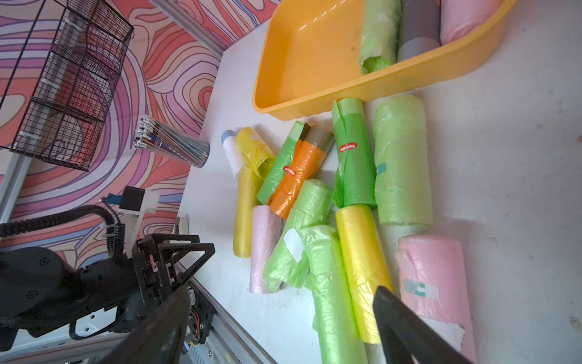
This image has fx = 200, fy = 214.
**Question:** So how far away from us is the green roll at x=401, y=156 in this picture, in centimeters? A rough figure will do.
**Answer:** approx. 22 cm

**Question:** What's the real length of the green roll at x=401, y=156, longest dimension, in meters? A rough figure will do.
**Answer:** approx. 0.14 m

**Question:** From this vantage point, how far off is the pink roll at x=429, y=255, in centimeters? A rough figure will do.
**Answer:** approx. 19 cm

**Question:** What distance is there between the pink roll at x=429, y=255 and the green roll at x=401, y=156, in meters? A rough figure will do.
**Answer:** approx. 0.10 m

